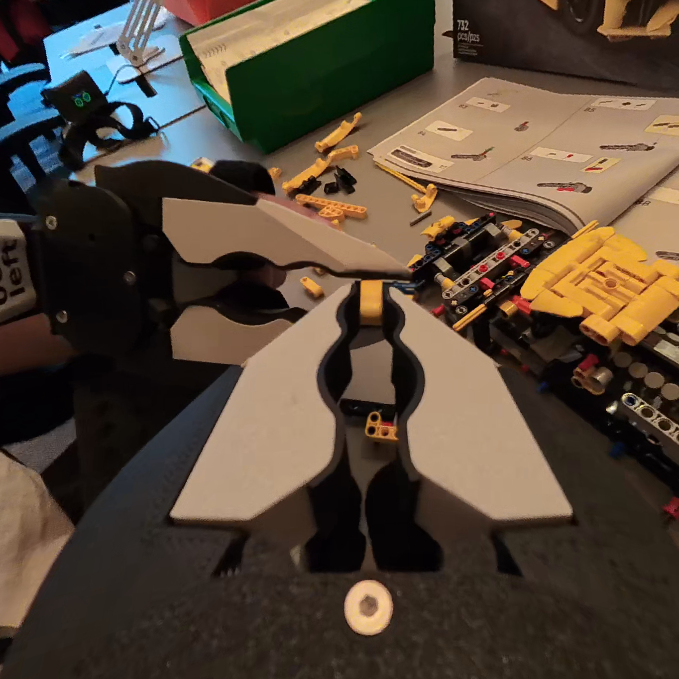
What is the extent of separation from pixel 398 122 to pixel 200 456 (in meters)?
0.493

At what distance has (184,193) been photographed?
0.532 feet

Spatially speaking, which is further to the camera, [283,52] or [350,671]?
[283,52]

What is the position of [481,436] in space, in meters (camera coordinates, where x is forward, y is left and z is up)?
(0.075, -0.028, -0.019)

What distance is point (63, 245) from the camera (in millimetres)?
181

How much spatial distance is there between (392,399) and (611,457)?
124 mm

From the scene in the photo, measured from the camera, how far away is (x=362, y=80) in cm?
49.3

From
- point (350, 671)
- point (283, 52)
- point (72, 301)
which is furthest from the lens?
point (283, 52)

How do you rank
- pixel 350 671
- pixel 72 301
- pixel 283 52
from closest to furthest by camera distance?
pixel 350 671 < pixel 72 301 < pixel 283 52

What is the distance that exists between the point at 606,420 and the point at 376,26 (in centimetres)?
48.7

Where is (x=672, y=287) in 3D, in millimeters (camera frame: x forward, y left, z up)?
(175, -159, 24)

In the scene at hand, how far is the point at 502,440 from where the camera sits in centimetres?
7.4

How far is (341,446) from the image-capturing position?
77mm

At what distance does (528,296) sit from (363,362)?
12.3cm

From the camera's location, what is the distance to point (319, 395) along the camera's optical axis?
0.289 feet

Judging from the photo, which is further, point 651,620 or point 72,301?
point 72,301

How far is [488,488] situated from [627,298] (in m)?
0.166

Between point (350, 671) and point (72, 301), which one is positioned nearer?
point (350, 671)

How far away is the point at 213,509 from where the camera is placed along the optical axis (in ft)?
0.222

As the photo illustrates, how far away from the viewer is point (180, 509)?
6.8cm

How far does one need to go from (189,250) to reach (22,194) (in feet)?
3.143

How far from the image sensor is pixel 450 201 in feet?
1.173

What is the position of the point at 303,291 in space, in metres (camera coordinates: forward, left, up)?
(0.342, 0.027, 0.040)
